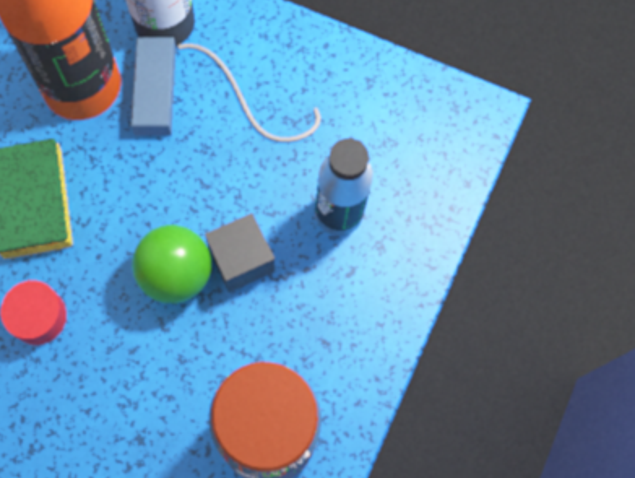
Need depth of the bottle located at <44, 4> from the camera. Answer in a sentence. Its depth is about 68.7 centimeters.
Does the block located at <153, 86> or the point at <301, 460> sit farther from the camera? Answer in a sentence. I'd go with the block located at <153, 86>.
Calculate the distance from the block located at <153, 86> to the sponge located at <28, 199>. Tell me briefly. About 15.2 centimeters apart.
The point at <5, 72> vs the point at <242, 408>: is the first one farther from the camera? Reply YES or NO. YES
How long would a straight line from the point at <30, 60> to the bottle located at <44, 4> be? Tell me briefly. Roughly 9.2 centimeters in a straight line.
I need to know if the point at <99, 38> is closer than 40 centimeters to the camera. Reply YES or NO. NO
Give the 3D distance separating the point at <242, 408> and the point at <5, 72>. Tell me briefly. Around 42.7 centimeters, point to point.
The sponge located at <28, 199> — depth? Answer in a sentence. It's roughly 82.2 centimeters from the lens.
